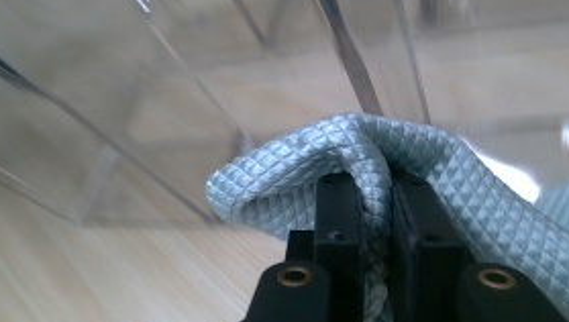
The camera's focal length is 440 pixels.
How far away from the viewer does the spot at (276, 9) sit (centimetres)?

25.1

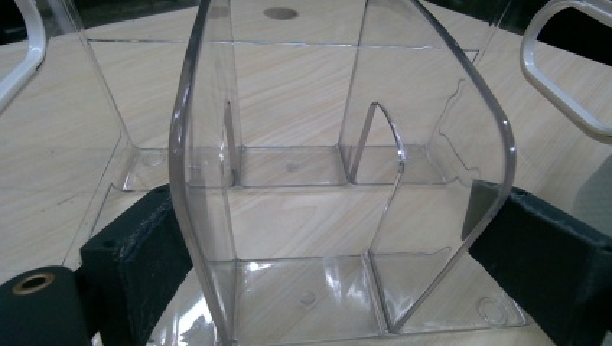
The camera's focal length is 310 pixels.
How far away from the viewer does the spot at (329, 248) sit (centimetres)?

19.2

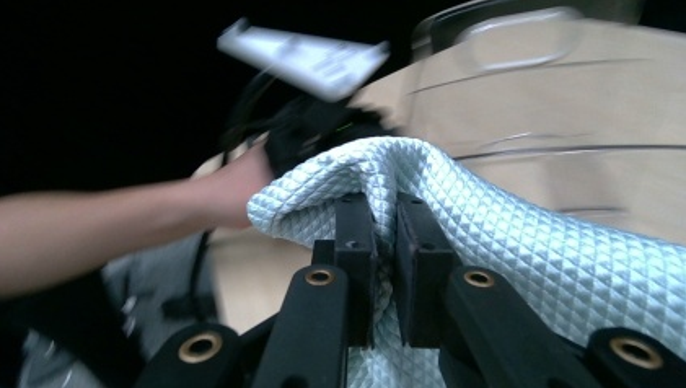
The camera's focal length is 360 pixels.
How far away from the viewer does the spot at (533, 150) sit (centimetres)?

34.7

